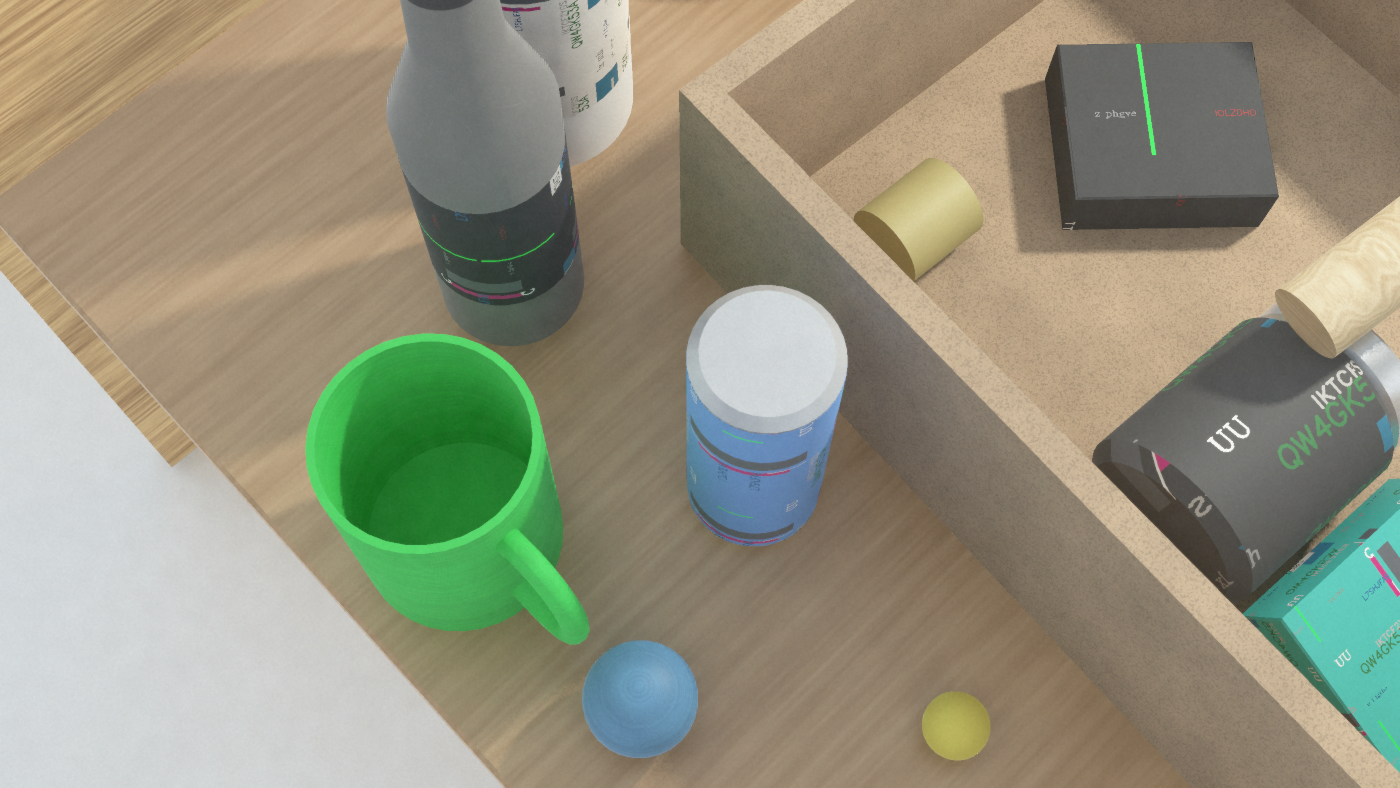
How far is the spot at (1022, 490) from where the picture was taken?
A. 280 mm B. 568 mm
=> B
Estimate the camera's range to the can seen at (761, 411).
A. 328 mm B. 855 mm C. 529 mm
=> C
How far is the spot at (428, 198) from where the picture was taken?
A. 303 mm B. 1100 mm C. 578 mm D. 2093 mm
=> C
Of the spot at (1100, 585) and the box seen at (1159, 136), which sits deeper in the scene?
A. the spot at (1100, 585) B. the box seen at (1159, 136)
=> B
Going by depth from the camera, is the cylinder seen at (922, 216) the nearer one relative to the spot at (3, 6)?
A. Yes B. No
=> A
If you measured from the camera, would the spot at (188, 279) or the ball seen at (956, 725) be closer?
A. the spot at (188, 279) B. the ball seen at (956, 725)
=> B
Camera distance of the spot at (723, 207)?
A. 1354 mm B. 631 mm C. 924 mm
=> B
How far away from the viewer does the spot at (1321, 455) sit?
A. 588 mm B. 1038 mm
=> A
